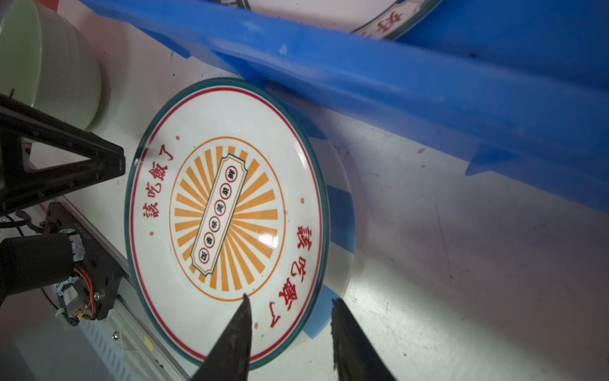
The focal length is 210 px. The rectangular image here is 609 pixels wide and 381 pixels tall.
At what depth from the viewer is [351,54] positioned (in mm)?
61

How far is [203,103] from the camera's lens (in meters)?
0.17

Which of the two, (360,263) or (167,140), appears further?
(167,140)

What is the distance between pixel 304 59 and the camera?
67mm

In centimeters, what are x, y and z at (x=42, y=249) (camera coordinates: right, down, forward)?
(-30.5, 6.9, 25.9)

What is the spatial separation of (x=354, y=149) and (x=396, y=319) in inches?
4.36

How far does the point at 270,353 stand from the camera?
0.438 ft

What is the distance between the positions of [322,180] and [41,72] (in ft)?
1.02

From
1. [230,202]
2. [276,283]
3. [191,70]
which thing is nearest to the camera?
[276,283]

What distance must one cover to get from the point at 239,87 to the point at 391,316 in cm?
17.9

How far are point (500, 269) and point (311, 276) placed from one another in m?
0.11

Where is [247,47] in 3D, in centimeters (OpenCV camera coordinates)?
(-1.6, -4.8, 7.7)

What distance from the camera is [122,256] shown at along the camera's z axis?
0.887 ft

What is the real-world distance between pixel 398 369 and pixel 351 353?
0.11 metres

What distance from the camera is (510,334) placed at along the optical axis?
0.384ft

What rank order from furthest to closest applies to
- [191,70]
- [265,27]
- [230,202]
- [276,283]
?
[191,70], [230,202], [276,283], [265,27]

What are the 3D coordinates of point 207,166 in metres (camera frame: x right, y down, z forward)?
(-0.072, -0.018, 0.182)

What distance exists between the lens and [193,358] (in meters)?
0.16

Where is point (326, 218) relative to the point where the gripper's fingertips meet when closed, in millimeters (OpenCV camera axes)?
(20, -35, 26)

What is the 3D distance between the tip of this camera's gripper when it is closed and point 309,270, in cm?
3.5

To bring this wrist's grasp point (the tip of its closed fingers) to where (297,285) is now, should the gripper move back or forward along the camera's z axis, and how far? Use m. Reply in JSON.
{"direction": "forward", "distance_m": 0.038}

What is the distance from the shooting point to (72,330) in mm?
311

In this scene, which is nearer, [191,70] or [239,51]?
[239,51]

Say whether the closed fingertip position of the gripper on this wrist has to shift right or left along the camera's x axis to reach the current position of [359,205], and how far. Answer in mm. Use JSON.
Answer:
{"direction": "right", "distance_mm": 49}

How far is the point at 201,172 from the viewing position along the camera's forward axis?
0.18m

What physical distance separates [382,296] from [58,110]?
1.223 ft

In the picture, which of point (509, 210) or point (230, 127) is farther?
point (230, 127)
